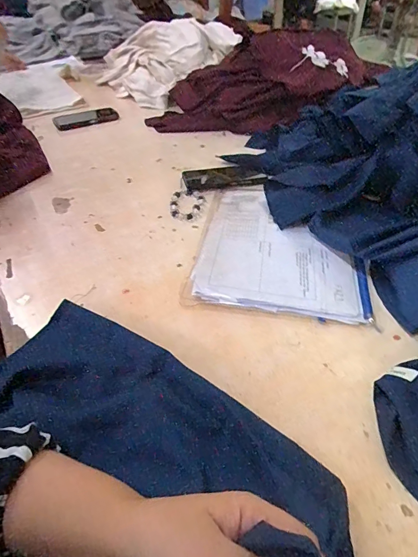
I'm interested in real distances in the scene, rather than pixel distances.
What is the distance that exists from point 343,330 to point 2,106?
3.377 ft

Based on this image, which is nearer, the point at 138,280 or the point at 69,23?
the point at 138,280

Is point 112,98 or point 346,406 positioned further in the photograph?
point 112,98

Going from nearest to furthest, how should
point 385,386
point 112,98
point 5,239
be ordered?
point 385,386
point 5,239
point 112,98

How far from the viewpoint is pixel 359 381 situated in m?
0.405

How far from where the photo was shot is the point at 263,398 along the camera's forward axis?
1.304ft

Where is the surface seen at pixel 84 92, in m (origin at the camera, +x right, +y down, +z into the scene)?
(-0.433, -0.648, 1.292)

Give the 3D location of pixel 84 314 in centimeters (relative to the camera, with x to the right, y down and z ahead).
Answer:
(-15.6, 4.5, 46.6)

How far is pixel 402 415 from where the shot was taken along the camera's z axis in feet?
1.154

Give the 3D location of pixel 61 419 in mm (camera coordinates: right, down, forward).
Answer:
(-147, 140, 368)

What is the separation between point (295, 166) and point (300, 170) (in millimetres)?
28

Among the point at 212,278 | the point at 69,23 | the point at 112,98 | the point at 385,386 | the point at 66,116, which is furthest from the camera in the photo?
the point at 69,23

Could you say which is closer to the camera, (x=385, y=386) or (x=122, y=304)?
(x=385, y=386)

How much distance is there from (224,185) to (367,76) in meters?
0.726

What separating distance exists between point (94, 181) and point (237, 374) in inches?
22.06

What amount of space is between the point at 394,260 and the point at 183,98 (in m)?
0.857

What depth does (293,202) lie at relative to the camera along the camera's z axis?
24.57 inches

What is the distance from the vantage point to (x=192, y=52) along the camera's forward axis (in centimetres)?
115.9

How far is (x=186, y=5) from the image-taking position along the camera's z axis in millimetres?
2334

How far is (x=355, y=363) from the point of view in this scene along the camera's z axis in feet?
1.380

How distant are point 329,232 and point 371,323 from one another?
17.1cm

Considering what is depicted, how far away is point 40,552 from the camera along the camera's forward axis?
9.78 inches

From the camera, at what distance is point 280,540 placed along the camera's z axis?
18.7 cm
